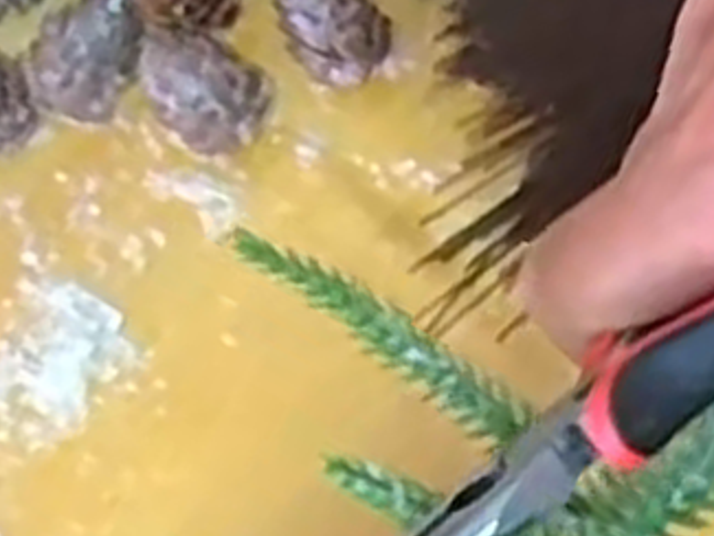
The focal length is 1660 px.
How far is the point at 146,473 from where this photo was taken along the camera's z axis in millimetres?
369

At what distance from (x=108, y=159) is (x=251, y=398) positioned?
0.230 ft

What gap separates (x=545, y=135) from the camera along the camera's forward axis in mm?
388

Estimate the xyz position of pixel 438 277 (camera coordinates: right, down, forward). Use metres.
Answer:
(0.019, 0.002, 0.380)

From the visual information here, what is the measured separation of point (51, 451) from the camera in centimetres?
37.3

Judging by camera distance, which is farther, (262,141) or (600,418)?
(262,141)

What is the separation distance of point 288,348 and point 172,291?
1.21 inches

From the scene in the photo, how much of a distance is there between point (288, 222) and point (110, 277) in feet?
0.138

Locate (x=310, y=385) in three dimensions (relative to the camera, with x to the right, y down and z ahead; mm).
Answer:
(-10, 26, 370)

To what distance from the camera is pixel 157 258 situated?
0.387 metres

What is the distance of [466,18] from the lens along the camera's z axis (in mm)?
397

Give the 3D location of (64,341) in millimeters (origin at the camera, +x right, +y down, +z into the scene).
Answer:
(-65, 17, 381)

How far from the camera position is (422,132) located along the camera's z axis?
393 mm

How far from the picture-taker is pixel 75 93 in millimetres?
387

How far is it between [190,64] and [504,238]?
0.266 ft

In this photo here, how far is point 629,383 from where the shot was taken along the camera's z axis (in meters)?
0.214

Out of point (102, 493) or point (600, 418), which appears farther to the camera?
point (102, 493)

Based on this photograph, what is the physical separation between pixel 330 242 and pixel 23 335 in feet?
0.236

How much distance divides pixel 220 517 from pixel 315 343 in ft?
0.141

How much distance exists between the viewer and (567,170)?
0.385m
